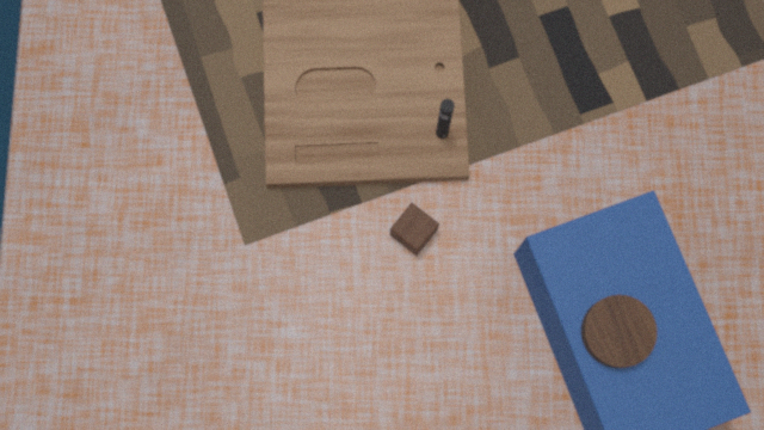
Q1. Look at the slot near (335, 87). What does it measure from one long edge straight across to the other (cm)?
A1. about 3 cm

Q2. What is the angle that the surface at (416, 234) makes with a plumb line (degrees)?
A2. about 90 degrees

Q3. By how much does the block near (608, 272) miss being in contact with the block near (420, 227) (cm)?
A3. about 5 cm

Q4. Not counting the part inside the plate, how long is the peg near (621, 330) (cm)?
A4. about 1 cm

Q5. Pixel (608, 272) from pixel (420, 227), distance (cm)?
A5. about 12 cm

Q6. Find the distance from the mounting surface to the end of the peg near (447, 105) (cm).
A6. about 5 cm

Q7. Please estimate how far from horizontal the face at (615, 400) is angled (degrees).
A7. about 0 degrees

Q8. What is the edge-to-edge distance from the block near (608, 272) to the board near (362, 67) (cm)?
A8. about 5 cm

